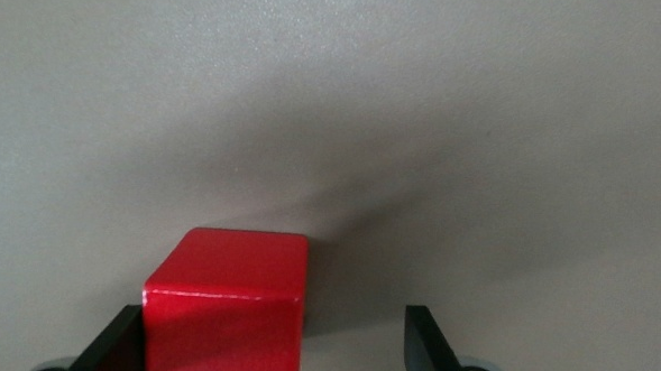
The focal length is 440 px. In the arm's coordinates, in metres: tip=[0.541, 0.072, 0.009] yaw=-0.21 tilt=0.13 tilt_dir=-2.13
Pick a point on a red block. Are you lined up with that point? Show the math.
Red block: pixel (223, 303)
Spot straight below the gripper: (278, 315)
Gap right in the picture ≈ -0.012 m
Gap up in the picture ≈ 0.025 m
Picture right, in the arm's axes = (cos(yaw), sin(yaw)) = (cos(-0.21), sin(-0.21)) = (0.978, -0.208)
Picture up, in the arm's axes = (-sin(yaw), cos(yaw)) = (0.208, 0.978)
Move = gap right × picture right + gap up × picture up = -0.012 × (0.978, -0.208) + 0.025 × (0.208, 0.978) = (-0.007, 0.027) m
Goal = tip + move = (0.541, 0.072) + (-0.007, 0.027) = (0.534, 0.099) m
Length of the move = √((-0.007)² + 0.027²) = 0.028 m
Lined up (within 0.02 m)? 0.028 ≥ 0.02, so no
